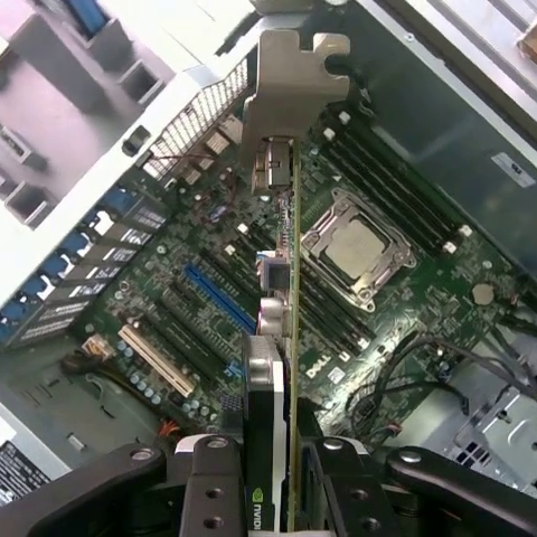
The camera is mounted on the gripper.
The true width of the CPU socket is 8.4 cm.
